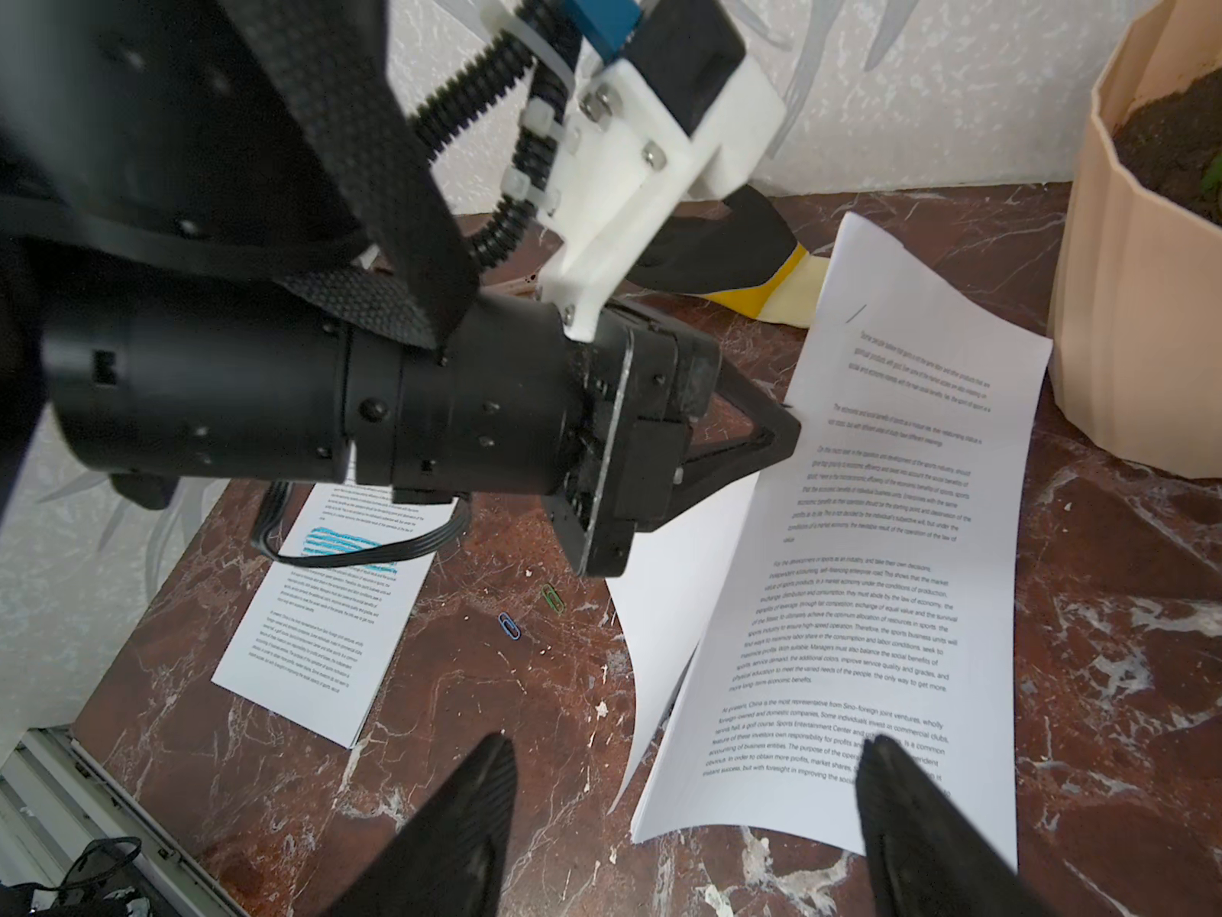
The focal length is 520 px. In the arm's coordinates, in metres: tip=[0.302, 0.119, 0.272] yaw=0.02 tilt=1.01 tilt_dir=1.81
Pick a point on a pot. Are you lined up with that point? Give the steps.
Pot: pixel (1205, 342)
Where the gripper would land if lowered straight down: (827, 770)
Error right in the image ≈ 0.190 m
Error up in the image ≈ 0.150 m
Image right, in the arm's axes = (cos(yaw), sin(yaw)) = (cos(0.02), sin(0.02)) = (1.000, 0.020)
Image up, in the arm's axes = (-sin(yaw), cos(yaw)) = (-0.020, 1.000)
Move = error right × image right + error up × image up = 0.190 × (1.000, 0.020) + 0.150 × (-0.020, 1.000) = (0.187, 0.154) m
Target = tip + move = (0.302, 0.119) + (0.187, 0.154) = (0.489, 0.273) m
Length of the move = √(0.187² + 0.154²) = 0.242 m
Lined up (within 0.02 m)? 0.242 ≥ 0.02, so no
